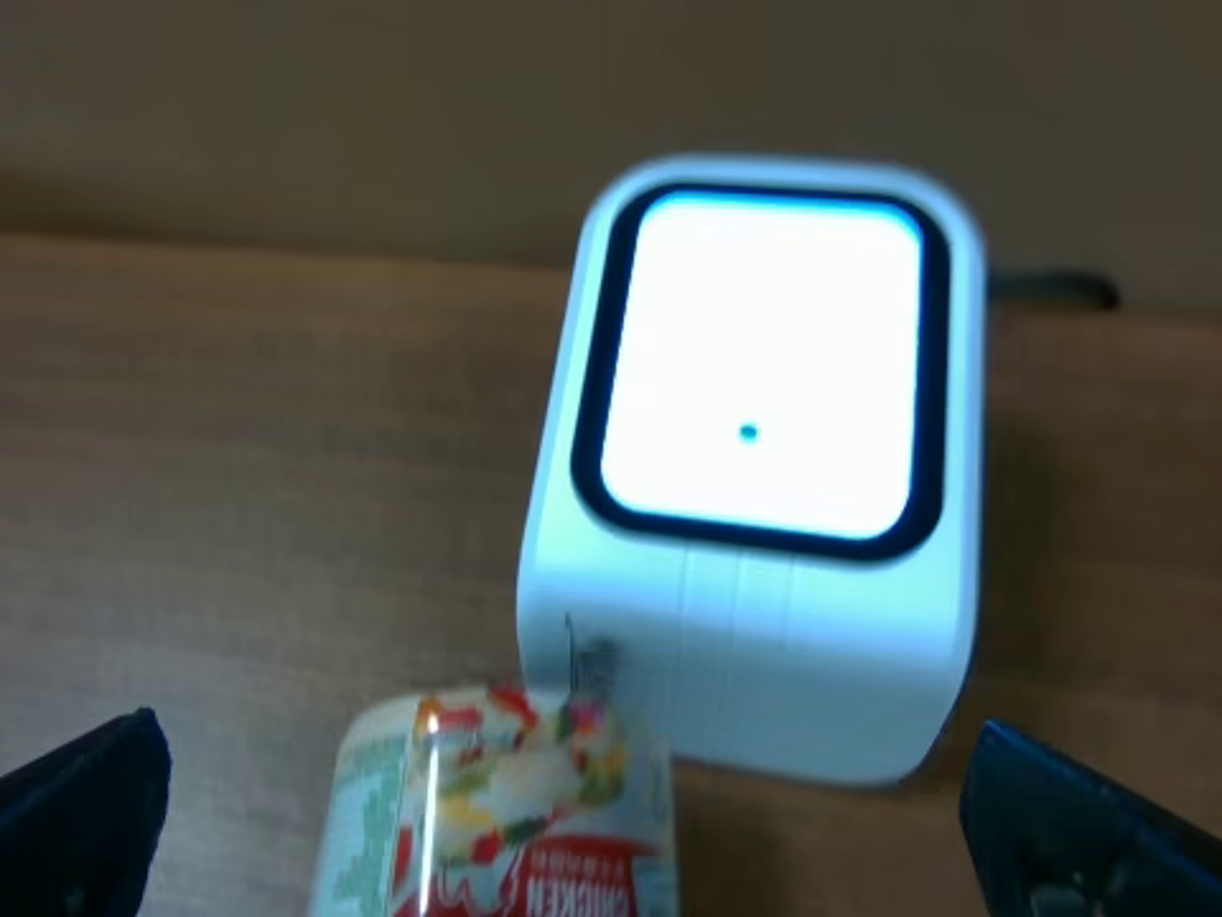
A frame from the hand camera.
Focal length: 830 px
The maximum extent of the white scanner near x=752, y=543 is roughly 15 centimeters.
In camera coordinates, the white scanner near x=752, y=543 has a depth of 17 centimeters.
